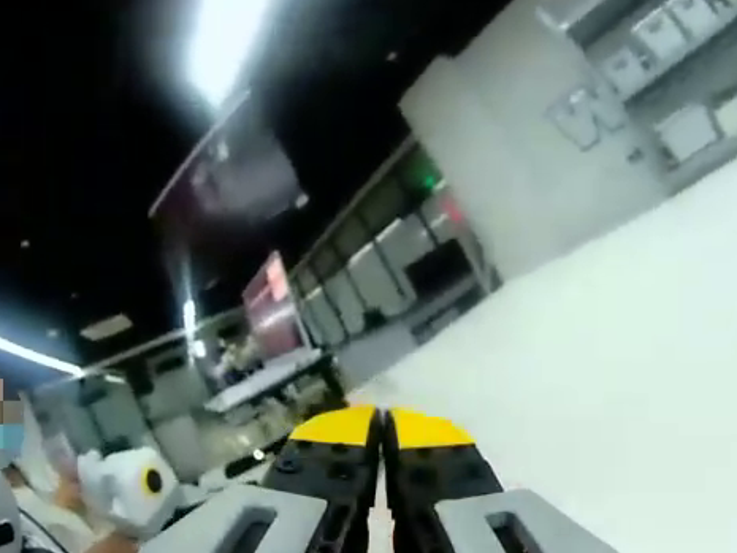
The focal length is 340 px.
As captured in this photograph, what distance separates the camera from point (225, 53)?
1.462m

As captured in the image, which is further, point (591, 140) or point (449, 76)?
point (449, 76)

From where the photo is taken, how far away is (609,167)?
1.974 metres

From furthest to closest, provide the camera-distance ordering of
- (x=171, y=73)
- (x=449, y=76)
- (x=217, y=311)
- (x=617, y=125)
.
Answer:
1. (x=217, y=311)
2. (x=449, y=76)
3. (x=617, y=125)
4. (x=171, y=73)

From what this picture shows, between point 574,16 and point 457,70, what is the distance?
1.334m

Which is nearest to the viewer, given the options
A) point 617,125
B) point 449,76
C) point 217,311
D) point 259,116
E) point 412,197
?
point 259,116

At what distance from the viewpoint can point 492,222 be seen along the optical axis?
2686 millimetres

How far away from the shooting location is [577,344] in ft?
1.175

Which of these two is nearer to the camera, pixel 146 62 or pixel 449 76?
pixel 146 62

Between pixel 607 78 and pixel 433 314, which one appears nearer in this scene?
pixel 607 78

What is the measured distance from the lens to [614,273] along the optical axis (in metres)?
0.501

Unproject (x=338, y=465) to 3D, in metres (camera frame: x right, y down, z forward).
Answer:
(-0.008, 0.047, 0.075)

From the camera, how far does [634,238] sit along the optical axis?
23.77 inches

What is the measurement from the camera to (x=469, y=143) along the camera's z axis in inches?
103.22

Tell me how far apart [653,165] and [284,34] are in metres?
2.830

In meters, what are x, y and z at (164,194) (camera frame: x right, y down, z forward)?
(-0.639, -0.246, 0.889)

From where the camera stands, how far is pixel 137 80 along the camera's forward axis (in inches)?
57.95

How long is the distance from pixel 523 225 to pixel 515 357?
2.357 m

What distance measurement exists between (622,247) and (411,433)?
77.6 cm

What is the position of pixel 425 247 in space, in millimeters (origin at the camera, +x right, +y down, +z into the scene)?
(709, -350, 4132)

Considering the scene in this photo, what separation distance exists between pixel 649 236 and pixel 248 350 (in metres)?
4.330

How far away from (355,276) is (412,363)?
437.6cm

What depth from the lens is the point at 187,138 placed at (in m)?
2.248
